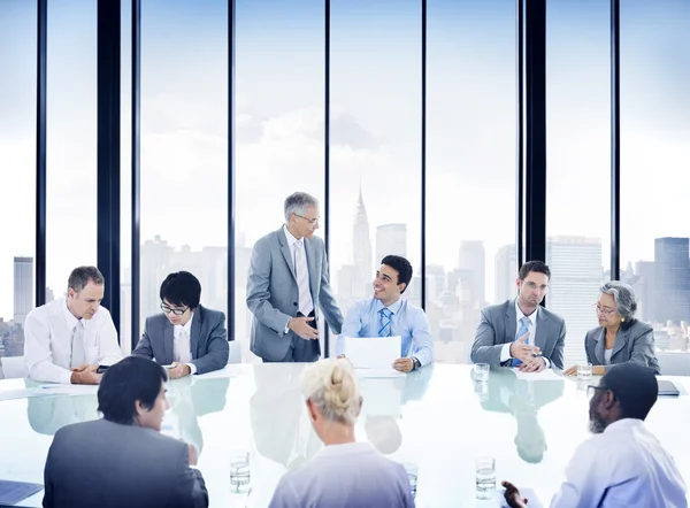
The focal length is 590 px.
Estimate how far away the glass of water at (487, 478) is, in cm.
166.6
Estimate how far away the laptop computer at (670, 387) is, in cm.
300.0
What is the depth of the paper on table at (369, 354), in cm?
341.2
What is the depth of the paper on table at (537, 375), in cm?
331.4
